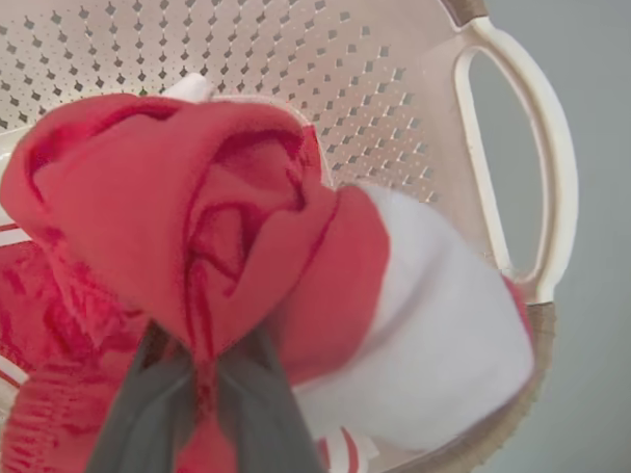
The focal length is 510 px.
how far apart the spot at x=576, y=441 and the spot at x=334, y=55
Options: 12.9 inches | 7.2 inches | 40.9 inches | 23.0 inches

12.9 inches

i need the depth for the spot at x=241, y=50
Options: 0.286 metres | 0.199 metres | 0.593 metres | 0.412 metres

0.286 metres

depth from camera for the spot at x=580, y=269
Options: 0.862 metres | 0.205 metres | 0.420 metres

0.420 metres

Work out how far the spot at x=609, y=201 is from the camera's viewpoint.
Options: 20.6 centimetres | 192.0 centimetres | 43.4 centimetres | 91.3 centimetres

43.4 centimetres

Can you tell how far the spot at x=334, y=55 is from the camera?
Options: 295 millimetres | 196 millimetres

295 millimetres

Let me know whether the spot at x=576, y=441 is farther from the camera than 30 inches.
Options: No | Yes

No

